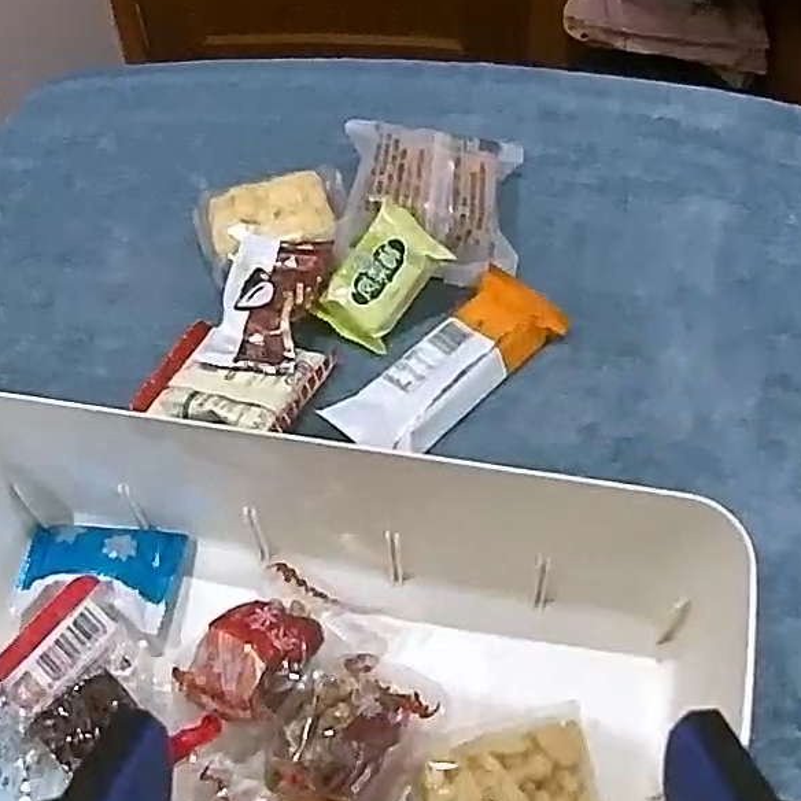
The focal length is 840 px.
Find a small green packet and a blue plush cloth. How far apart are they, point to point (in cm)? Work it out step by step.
Small green packet: pixel (395, 257), depth ≈ 40.3 cm
Blue plush cloth: pixel (745, 355), depth ≈ 40.4 cm
Gap in the image plane ≈ 18.5 cm
Depth gap = 40.4 − 40.3 = 0.1 cm
Distance = √(gap in the image plane² + depth gap²) = √(18.5² + 0.1²) = 18.5 cm
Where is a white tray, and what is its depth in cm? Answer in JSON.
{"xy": [532, 591], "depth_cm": 31.9}
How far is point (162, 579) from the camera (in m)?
0.34
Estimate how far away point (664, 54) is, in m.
0.97
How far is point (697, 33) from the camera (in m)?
0.94
